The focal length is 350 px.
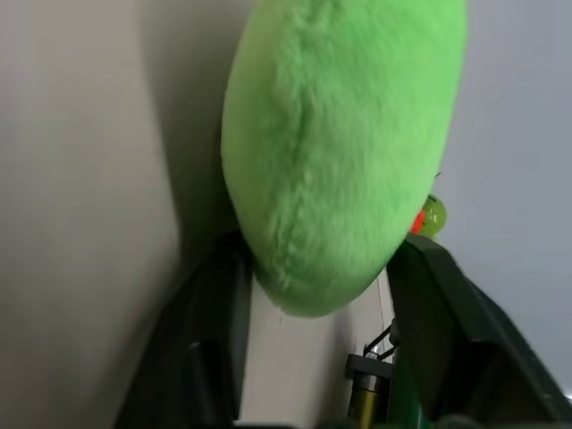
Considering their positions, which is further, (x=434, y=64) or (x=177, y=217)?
(x=177, y=217)

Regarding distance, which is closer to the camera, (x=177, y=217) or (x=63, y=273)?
(x=63, y=273)

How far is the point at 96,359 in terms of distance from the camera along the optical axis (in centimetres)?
6.9

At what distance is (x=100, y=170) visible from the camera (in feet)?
0.219

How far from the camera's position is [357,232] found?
0.064 metres

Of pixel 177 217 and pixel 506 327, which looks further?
pixel 177 217

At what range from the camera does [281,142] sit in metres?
0.059

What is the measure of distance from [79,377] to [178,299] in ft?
0.074

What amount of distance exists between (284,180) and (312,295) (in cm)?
2.6

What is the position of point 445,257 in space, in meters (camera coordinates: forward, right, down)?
(0.076, 0.035, 0.009)

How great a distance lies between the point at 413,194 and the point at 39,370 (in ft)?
0.245

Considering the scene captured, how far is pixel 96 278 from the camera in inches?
2.66

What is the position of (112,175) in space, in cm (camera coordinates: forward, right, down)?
(6.9, -3.4, -0.8)

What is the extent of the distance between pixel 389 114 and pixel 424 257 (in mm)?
33

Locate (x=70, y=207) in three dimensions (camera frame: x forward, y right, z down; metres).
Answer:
(0.063, -0.039, -0.001)

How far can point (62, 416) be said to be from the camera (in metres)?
0.065

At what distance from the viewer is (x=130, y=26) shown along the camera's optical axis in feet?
0.232

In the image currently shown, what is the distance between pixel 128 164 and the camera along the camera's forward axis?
0.234 ft

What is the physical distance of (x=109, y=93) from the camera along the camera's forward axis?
6.7 centimetres

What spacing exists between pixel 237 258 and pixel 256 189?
21 mm
